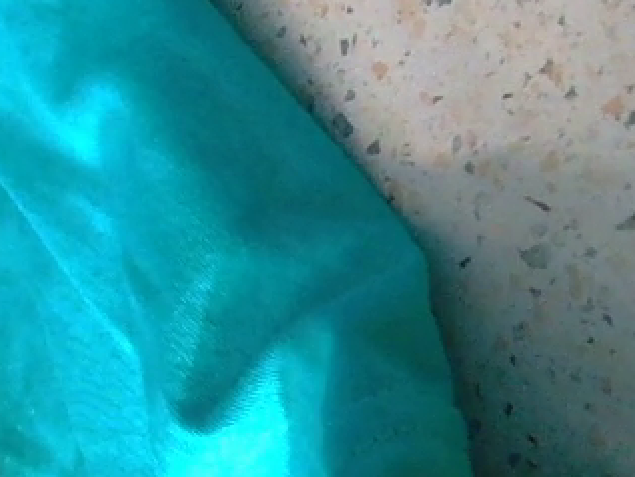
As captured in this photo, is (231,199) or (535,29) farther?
(231,199)

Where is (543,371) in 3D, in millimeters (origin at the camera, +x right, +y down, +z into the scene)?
(32, 19, 110)

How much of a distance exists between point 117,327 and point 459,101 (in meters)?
0.097

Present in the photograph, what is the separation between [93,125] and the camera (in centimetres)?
15.0

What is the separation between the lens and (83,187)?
6.41 inches

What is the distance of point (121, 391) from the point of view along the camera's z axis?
0.183 meters

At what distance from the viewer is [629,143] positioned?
0.315ft

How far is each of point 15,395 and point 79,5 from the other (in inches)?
5.41

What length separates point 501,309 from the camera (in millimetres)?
114

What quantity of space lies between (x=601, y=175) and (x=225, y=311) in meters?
0.061

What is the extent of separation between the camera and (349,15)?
0.411 ft

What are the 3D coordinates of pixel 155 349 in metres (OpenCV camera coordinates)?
(-0.028, 0.019, 0.137)

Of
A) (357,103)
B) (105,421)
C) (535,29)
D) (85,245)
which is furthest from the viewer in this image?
(105,421)

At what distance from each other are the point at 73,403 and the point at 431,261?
0.116 metres

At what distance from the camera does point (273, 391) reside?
12.0cm

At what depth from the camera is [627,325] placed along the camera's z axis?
0.100 meters

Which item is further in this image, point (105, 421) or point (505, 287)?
point (105, 421)

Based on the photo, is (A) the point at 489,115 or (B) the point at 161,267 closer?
(A) the point at 489,115

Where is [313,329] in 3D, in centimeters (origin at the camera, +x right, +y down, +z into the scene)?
(-0.1, 1.4, 11.6)

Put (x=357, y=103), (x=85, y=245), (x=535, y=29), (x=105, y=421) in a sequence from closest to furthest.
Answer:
(x=535, y=29), (x=357, y=103), (x=85, y=245), (x=105, y=421)

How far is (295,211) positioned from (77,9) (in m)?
0.065

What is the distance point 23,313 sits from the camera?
0.761ft
